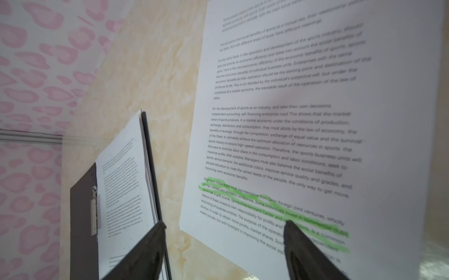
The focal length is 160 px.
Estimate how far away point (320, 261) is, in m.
0.06
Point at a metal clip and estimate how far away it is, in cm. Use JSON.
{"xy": [94, 211], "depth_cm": 34.4}
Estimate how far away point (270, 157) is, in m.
0.15
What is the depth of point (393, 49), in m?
0.11
